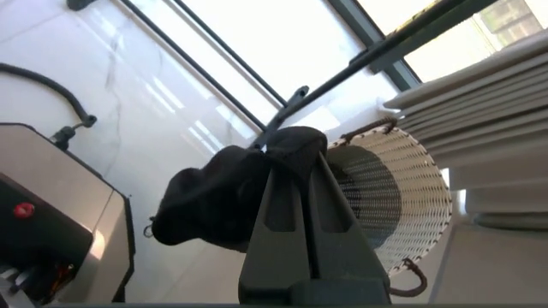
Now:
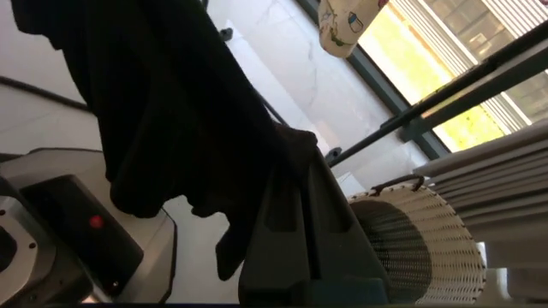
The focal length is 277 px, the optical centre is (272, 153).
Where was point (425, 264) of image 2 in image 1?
[396, 202]
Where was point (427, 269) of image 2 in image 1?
[397, 206]
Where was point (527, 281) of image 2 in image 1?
[483, 198]
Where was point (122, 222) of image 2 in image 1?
[58, 206]
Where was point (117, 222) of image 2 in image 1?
[53, 206]
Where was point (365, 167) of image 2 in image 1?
[334, 104]
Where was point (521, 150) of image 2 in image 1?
[493, 76]
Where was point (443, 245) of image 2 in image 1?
[413, 183]
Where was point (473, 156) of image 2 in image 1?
[444, 85]
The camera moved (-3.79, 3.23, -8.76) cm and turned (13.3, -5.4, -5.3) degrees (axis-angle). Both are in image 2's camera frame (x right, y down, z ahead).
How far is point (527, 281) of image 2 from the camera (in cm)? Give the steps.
Match in image 1: (483, 198)
Lens distortion: small
Without the rotation = (483, 198) rotated by (-13.3, 5.4, 5.3) degrees = (539, 300)
Shift in y = 300 - 281 = 19 px
Pixels from centre = 300 - 153 = 147 px
Depth = (focal length * move down - pixels from centre * move ahead) / shift = (277 * 3.23 - 147 * (-8.76)) / 19 = (894.71 - (-1287.72)) / 19 = 2182.43 / 19 = 114.9 cm
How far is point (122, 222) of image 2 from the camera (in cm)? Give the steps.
Match in image 1: (58, 206)
Lens distortion: small
Without the rotation = (58, 206) rotated by (-13.3, 5.4, 5.3) degrees = (78, 251)
Shift in x = 78 - 122 = -44 px
Pixels from centre = 78 - 272 = -194 px
Depth = (focal length * move right - pixels from centre * move ahead) / shift = (277 * (-3.79) - (-194) * (-8.76)) / (-44) = (-1049.83 - 1699.44) / (-44) = -2749.27 / (-44) = 62.5 cm
